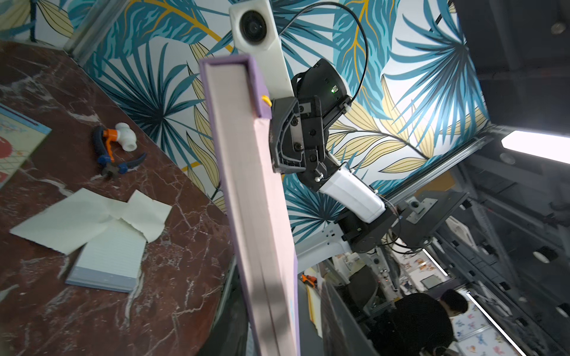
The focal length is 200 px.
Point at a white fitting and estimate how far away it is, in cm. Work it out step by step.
Location: (125, 134)
Opposite edges: (124, 122), (128, 151)
Size in pixels = √((128 - 124)² + (151 - 122)²) = 29 px
True size ≈ 7.8 cm
Distance from the camera = focal length · true size / size in pixels = 200 · 7.8 / 29 = 53.8 cm
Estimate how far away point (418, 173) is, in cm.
76.4
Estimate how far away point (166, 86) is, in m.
0.651
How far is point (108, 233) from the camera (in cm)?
36.1
